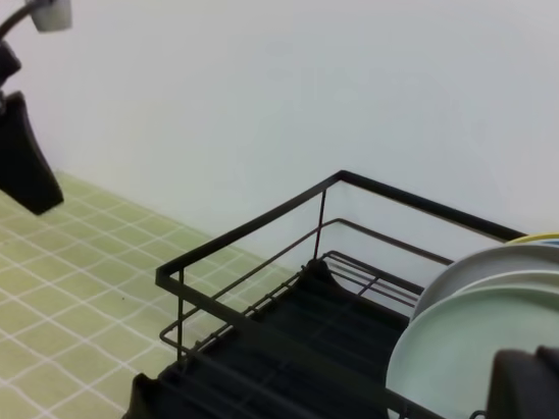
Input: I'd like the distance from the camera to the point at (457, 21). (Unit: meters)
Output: 0.508 m
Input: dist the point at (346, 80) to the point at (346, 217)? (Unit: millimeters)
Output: 141 mm
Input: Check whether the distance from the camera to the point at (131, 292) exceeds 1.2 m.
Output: no
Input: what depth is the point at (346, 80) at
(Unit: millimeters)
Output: 576 mm
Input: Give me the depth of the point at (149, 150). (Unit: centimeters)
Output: 73.2 cm
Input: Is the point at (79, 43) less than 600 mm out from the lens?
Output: no
